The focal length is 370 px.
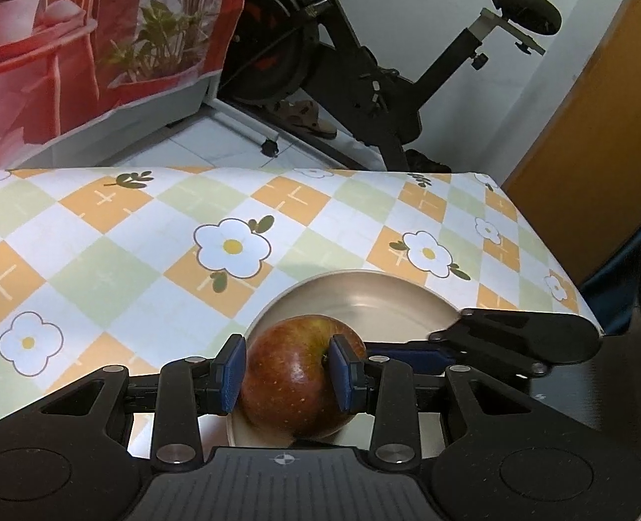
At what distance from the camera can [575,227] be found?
2.272 feet

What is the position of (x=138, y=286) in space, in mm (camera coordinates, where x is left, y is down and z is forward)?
(115, 17, 216)

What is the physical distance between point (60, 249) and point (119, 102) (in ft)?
2.390

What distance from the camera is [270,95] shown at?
1.160 m

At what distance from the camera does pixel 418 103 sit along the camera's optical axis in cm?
98.6

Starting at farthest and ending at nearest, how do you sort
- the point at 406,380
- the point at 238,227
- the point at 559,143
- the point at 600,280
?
the point at 600,280, the point at 559,143, the point at 238,227, the point at 406,380

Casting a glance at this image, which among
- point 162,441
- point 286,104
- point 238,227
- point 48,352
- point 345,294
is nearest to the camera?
point 162,441

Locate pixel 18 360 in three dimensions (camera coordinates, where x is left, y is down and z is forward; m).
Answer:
(0.169, 0.058, 0.153)

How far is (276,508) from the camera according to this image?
4.8 cm

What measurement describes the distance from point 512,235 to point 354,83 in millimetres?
789

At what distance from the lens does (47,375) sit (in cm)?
15.7

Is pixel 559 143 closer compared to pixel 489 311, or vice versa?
pixel 489 311

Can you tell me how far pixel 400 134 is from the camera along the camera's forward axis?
1087 millimetres

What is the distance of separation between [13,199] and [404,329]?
0.315m

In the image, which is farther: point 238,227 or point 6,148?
point 6,148

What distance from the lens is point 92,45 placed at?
0.565 metres

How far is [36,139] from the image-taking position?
0.572m

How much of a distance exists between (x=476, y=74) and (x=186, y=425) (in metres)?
1.350

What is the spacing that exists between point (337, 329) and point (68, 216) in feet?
0.684

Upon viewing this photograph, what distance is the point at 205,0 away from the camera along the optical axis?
763 millimetres

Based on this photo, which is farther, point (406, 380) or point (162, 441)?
point (406, 380)

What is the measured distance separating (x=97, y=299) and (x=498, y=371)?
0.750ft

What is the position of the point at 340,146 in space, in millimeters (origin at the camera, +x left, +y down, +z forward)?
(-79, -423, 1344)
